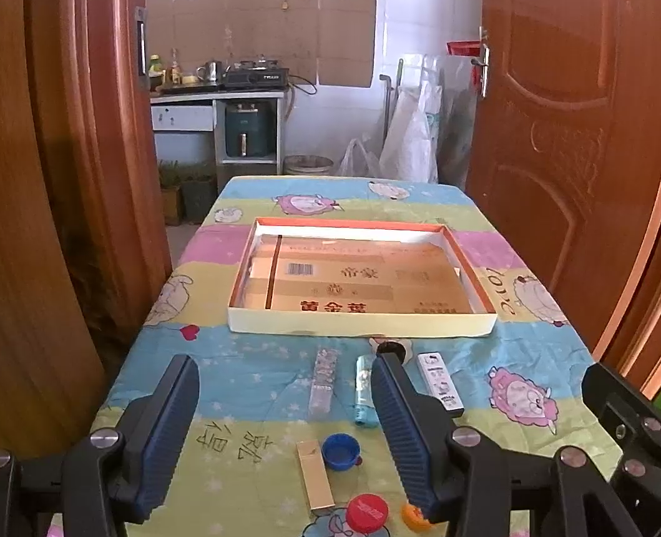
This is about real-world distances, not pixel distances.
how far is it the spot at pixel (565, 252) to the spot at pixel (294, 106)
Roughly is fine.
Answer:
180 cm
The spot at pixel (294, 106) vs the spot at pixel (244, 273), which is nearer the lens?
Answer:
the spot at pixel (244, 273)
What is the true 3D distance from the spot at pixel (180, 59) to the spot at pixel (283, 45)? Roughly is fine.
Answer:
65 cm
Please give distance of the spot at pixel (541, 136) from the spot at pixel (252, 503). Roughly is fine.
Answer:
100 cm
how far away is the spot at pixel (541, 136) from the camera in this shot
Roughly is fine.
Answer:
85 cm
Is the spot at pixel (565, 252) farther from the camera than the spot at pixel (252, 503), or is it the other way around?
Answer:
the spot at pixel (565, 252)
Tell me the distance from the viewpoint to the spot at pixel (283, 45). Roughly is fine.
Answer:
199 cm
